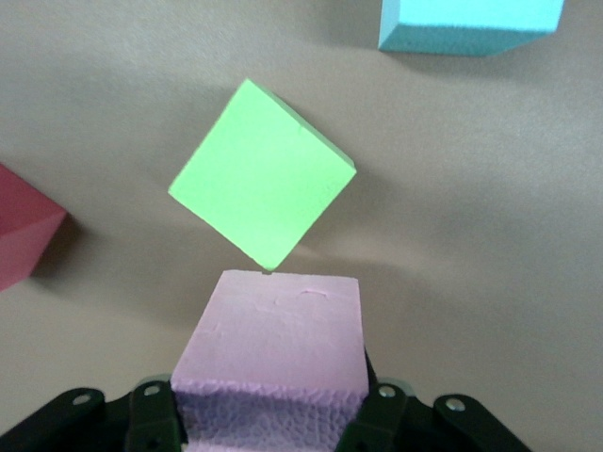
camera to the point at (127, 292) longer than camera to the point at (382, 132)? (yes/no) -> Yes.
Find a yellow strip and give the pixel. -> Yellow strip not found.
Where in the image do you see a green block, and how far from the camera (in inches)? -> (262, 198), 6.3 inches
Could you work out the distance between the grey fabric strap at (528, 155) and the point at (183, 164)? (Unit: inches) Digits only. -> No grey fabric strap visible.
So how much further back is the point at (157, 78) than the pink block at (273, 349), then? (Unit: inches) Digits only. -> 3.2
